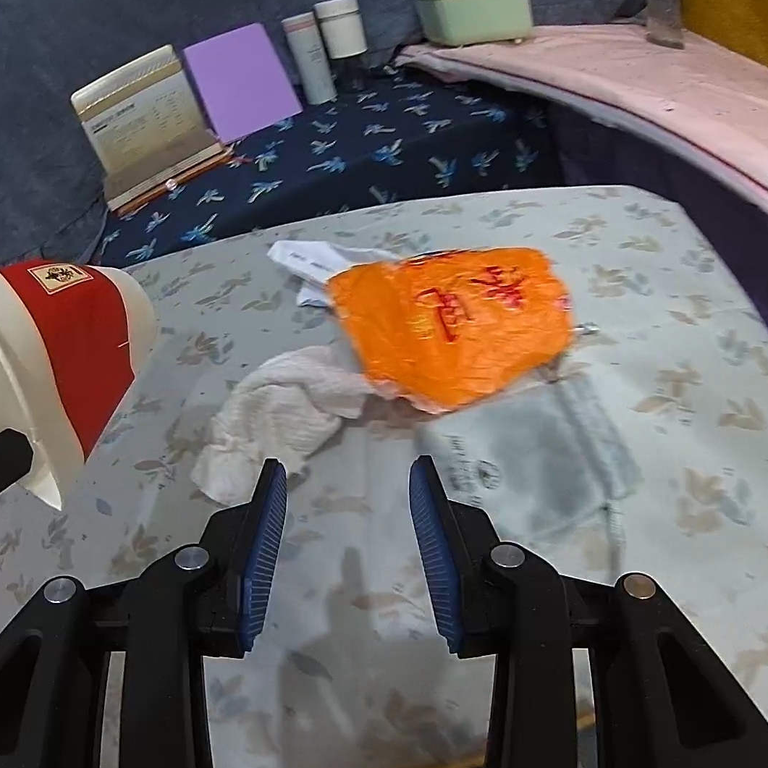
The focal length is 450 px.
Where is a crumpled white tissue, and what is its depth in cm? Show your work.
Location: (272, 419)
Edges: (238, 383), (308, 460)
Size in pixels = √((308 − 238)² + (460 − 383)²) = 104 px
Real size ≈ 5.3 cm
Distance from the camera = focal length × real size / size in pixels = 450 × 5.3 / 104 = 22.9 cm
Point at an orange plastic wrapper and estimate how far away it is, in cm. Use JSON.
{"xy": [453, 325], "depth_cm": 22.4}
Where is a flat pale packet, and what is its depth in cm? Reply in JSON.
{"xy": [533, 455], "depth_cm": 19.3}
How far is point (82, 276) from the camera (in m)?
0.149
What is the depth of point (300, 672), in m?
0.157
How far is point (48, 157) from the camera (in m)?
0.624
